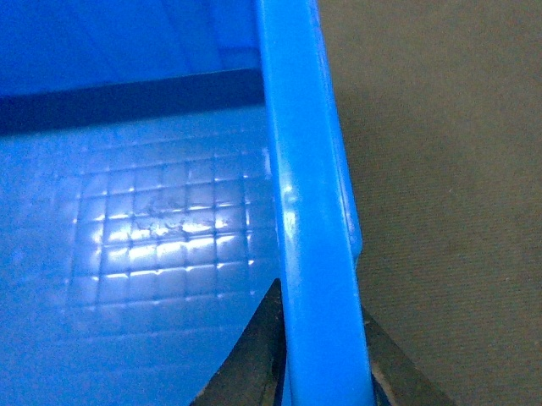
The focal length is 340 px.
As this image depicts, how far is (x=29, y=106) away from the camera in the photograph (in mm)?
293

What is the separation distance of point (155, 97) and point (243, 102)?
76 mm

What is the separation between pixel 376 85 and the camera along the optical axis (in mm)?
300

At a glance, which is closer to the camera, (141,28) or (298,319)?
(298,319)

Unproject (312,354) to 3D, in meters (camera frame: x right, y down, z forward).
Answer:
(0.007, 0.029, 0.068)

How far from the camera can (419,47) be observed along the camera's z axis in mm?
314

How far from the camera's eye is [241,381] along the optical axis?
0.062m

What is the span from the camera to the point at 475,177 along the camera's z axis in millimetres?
259

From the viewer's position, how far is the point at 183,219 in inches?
9.74

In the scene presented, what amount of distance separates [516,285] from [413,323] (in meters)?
0.075

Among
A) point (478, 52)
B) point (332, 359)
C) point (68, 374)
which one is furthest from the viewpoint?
point (478, 52)

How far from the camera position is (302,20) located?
0.089m

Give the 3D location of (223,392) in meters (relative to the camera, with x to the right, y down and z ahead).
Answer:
(-0.010, 0.033, 0.061)

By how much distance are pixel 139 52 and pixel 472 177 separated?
0.275 meters

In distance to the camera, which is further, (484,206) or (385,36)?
(385,36)

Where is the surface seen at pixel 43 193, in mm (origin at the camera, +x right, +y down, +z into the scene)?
(-184, -13, 265)

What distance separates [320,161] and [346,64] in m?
0.272

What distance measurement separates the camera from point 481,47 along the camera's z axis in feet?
1.015

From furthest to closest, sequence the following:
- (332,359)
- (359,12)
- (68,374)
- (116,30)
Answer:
(359,12), (116,30), (68,374), (332,359)

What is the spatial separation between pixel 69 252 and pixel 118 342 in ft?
0.254

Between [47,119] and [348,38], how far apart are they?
28.1cm

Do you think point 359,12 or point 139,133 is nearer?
point 139,133

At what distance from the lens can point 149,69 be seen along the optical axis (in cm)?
28.0
